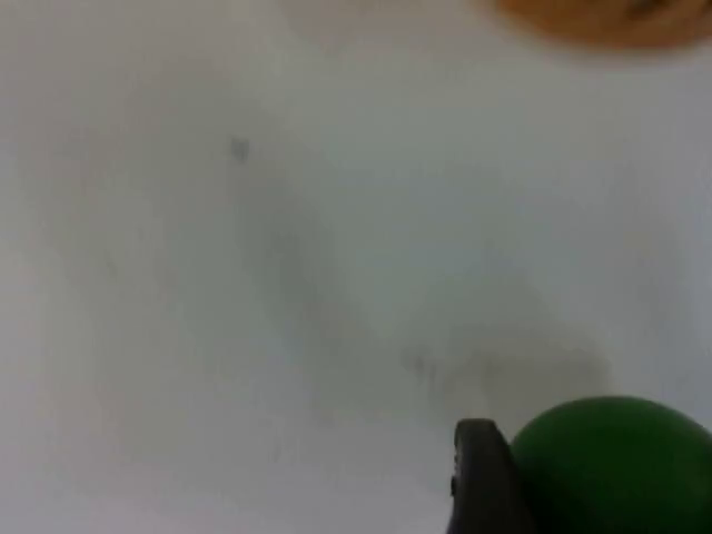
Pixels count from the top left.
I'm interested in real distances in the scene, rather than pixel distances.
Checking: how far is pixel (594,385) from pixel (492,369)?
About 0.024 meters, straight-line.

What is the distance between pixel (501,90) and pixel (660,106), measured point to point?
approx 0.036 meters

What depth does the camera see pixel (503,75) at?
It's roughly 0.156 meters from the lens.

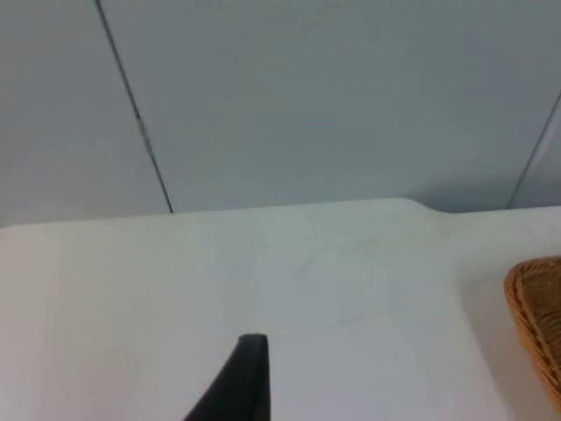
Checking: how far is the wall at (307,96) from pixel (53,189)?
About 0.279 meters, straight-line.

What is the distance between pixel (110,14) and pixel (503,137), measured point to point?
approx 0.387 meters

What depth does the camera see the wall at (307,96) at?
It's roughly 0.481 meters from the lens.

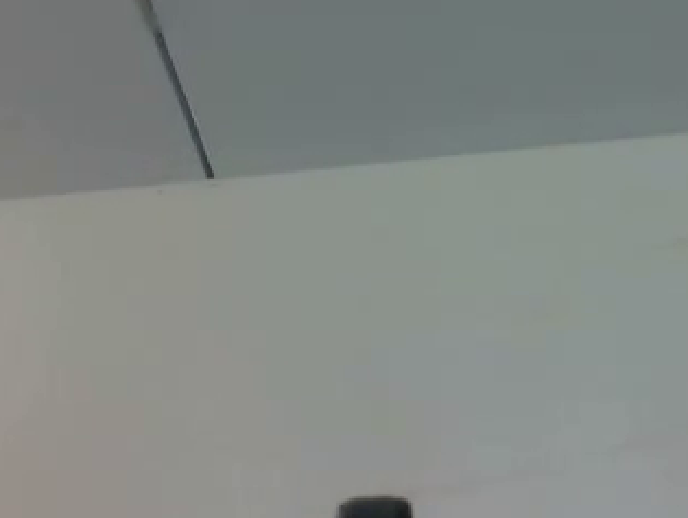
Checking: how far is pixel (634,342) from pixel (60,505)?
About 0.233 meters, straight-line.

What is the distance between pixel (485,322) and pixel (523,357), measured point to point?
approx 0.023 meters

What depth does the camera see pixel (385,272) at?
It's roughly 0.572 meters from the lens.

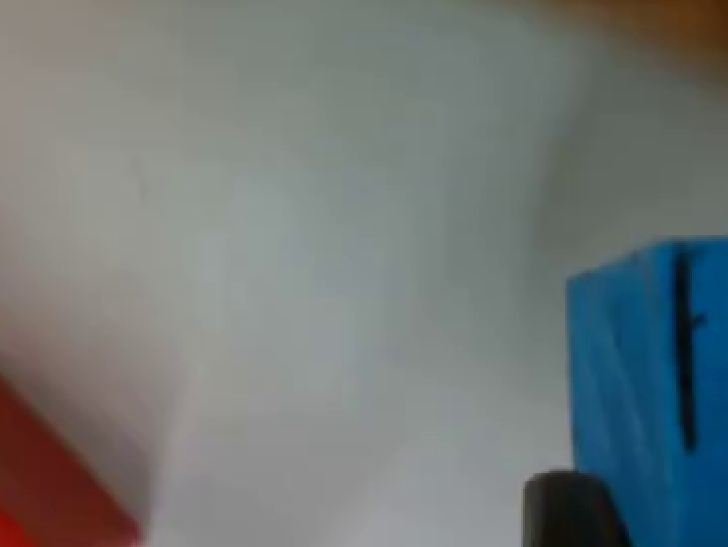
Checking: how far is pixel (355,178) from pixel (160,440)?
About 0.052 meters, straight-line.

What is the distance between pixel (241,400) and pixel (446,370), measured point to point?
approx 0.033 meters

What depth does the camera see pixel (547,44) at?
It's roughly 0.194 meters from the lens.

